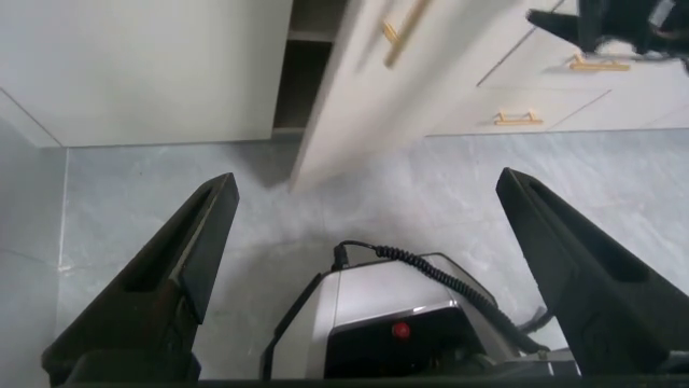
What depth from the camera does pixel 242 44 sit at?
1.639 ft

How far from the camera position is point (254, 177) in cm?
87.0

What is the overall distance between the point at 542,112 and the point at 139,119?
946 millimetres

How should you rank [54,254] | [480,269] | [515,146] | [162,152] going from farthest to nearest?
1. [515,146]
2. [480,269]
3. [162,152]
4. [54,254]

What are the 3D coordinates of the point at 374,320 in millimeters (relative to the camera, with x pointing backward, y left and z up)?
(-599, -55, -207)

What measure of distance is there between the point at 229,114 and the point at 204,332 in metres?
0.454

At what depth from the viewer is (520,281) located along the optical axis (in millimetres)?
995

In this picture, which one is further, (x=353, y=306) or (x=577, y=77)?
(x=577, y=77)

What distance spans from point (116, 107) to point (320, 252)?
1.679 feet

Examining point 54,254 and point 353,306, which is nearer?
point 353,306

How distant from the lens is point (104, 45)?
0.454 metres

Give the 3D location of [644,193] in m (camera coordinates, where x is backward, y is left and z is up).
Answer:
(-1.255, -1.102, 0.022)

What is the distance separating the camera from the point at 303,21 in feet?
1.725

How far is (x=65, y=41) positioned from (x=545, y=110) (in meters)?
1.003

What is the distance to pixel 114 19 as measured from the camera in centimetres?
42.1

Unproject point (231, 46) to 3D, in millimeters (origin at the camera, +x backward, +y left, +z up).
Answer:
(-501, 157, 219)

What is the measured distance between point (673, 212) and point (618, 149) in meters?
0.301

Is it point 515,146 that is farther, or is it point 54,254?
point 515,146

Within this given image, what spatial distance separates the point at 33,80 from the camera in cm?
48.6

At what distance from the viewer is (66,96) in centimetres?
53.1

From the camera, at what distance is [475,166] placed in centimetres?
107.9

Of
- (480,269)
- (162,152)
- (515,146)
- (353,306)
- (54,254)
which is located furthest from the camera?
(515,146)

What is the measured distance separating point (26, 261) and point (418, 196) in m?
0.859
